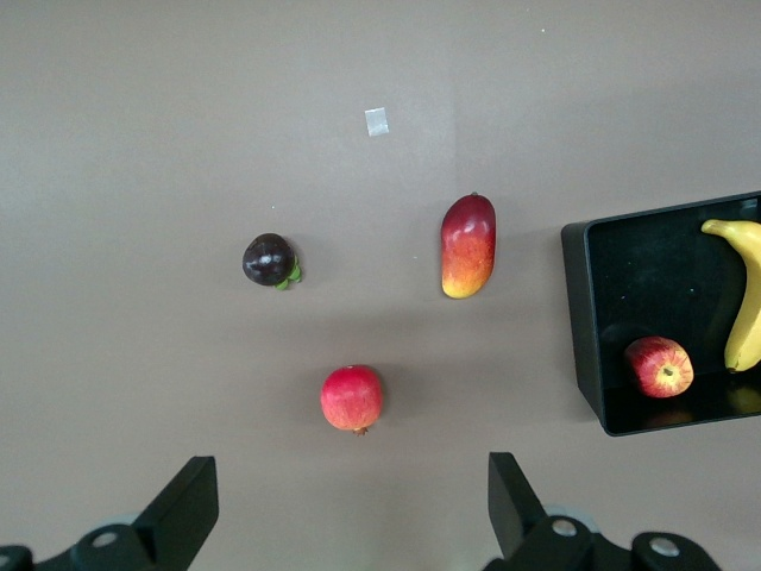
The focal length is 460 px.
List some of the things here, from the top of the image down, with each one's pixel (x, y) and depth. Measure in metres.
- white tape piece: [376, 119]; 0.546 m
- black plastic tray: [628, 276]; 0.570 m
- red apple: [661, 368]; 0.526 m
- red pomegranate: [351, 396]; 0.543 m

